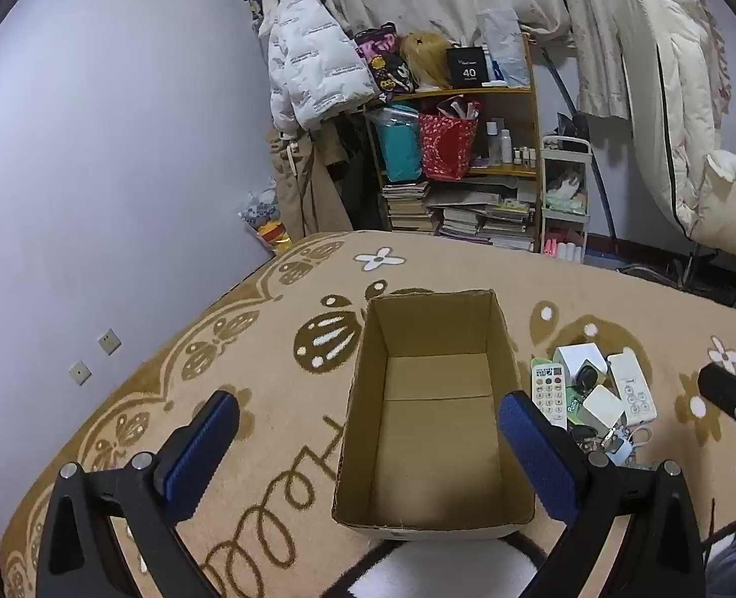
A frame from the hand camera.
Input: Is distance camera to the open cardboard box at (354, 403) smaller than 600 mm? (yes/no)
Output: yes
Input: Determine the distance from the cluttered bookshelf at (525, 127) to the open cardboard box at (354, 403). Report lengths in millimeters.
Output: 1246 mm
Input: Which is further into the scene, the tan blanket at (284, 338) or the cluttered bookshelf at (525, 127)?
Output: the cluttered bookshelf
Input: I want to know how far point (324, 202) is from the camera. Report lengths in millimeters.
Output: 1328 mm
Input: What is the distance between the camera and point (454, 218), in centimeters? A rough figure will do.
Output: 124 cm
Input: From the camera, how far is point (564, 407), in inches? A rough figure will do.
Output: 11 in
